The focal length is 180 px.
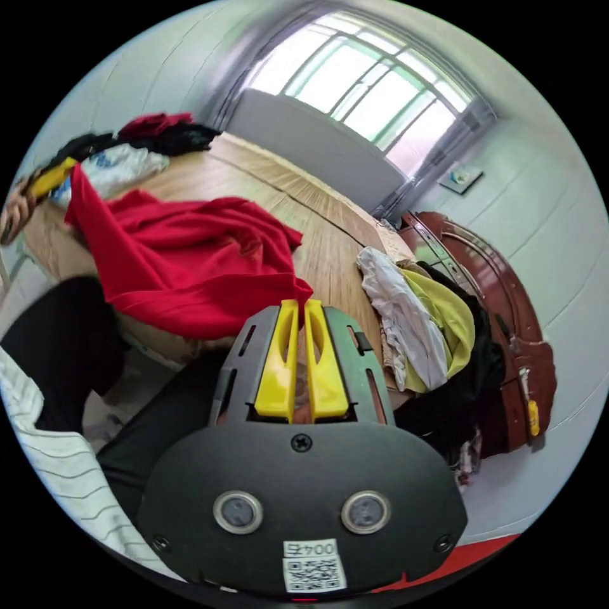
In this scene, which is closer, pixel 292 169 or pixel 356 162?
pixel 292 169

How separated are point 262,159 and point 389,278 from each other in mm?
1347

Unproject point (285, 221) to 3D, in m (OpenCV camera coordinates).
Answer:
(-0.076, -0.351, 0.658)

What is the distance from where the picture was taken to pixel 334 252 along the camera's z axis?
0.737m

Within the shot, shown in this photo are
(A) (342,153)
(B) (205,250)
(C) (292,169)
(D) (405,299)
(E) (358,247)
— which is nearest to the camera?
(B) (205,250)

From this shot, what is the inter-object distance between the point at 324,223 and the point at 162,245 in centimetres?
77.3

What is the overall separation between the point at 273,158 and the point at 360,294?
1542 millimetres

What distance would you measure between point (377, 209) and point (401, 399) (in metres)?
2.819

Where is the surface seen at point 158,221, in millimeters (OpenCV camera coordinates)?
(-371, -226, 329)

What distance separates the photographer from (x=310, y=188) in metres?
1.196

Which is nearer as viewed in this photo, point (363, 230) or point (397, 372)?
point (397, 372)

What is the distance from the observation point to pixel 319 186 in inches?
54.59

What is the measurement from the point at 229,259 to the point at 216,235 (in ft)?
0.243

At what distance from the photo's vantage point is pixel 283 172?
1116 mm

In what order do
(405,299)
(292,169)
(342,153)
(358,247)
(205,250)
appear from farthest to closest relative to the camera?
(342,153), (292,169), (358,247), (405,299), (205,250)

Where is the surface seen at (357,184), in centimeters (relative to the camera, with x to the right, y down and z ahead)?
(78.3, -184.3, 219.5)

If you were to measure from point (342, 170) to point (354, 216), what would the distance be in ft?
4.409

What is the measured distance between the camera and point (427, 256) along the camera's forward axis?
57.09 inches

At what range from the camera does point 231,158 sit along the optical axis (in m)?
0.818

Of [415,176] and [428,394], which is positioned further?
[415,176]

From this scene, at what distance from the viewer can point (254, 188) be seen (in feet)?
2.296

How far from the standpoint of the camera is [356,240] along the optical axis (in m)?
0.991

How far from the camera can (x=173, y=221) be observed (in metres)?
0.344
